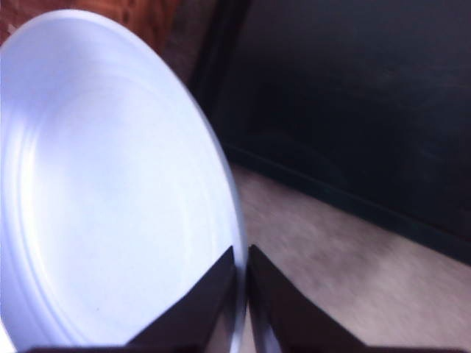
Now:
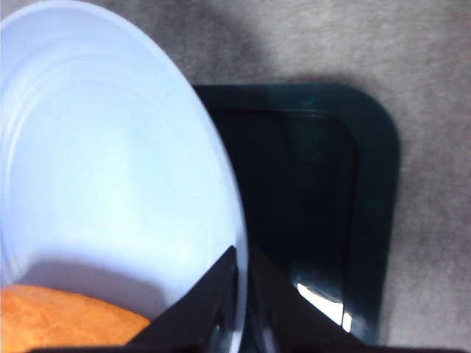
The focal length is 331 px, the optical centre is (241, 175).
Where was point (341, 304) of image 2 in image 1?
out of view
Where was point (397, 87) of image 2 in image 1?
out of view
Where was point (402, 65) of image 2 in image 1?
out of view
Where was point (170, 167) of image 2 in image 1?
out of view
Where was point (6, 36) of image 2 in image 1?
out of view
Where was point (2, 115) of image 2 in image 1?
out of view
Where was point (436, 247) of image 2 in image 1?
out of view
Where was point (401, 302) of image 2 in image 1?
out of view
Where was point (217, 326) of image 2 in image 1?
on the gripper
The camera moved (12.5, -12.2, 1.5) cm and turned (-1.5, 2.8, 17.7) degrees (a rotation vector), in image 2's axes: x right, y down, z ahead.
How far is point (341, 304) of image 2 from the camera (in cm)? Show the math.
Match in image 1: out of view, so can't triangulate
Depth by eye ≈ 12.0 cm
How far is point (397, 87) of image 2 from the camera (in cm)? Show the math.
Match in image 1: out of view, so can't triangulate
Depth by eye ≈ 11.2 cm
